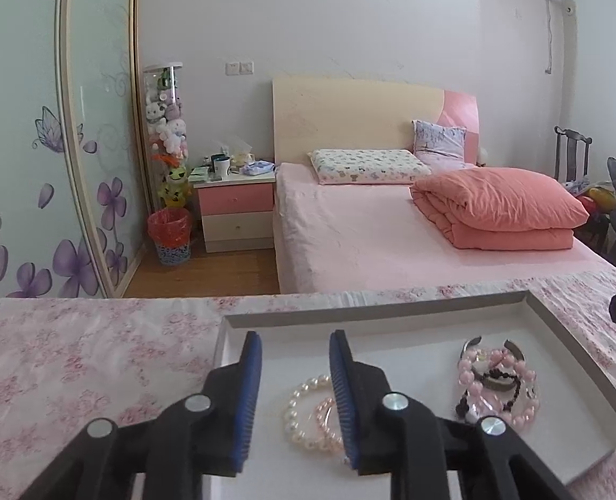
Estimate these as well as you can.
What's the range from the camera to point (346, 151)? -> The depth is 6.4 ft.
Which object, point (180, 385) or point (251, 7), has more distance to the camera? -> That's point (251, 7).
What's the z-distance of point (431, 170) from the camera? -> Roughly 6.1 ft.
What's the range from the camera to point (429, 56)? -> Its depth is about 6.3 ft.
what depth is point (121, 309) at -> Its depth is about 1.1 ft.
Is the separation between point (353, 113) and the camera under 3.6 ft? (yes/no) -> No
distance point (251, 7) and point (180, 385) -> Roughly 7.1 ft.
